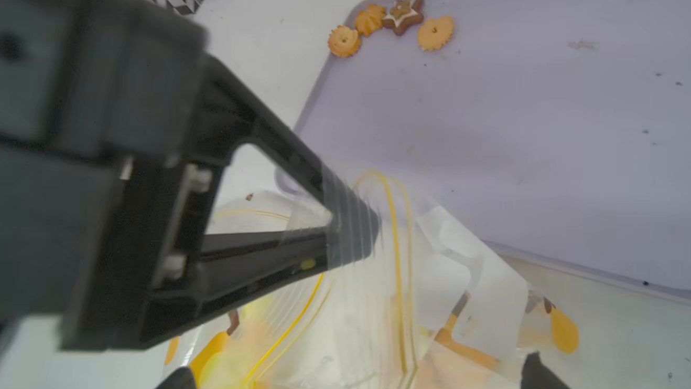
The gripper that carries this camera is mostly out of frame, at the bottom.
Up or down in the image to point at the orange cookie located at 438,28?
up
What's the remaining forward stroke to the orange cookie located at 438,28 (cm)?
34.4
would 30 centimeters of forward travel leave the gripper short of the tray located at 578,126
(Y/N)
N
